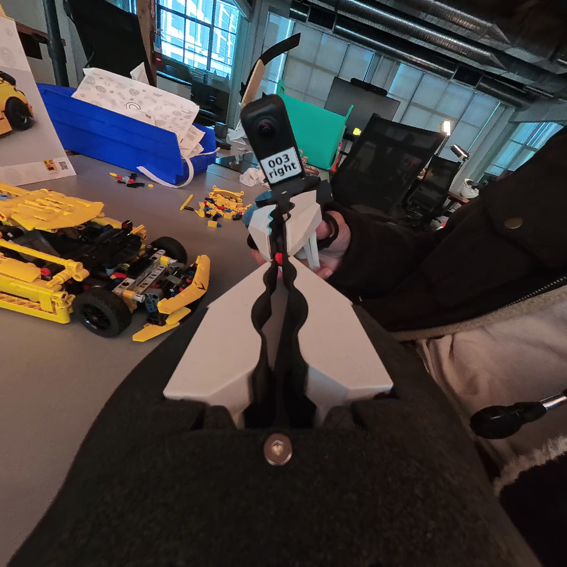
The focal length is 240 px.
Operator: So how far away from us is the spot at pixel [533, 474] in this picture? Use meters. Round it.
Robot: 0.17 m.
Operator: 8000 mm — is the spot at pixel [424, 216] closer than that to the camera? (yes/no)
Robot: Yes.
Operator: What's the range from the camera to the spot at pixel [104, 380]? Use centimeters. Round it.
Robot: 18 cm.
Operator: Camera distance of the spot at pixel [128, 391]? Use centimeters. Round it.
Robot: 6 cm.
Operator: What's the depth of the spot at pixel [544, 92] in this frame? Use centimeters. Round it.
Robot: 432 cm.
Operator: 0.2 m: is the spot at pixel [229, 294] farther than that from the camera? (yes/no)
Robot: No.
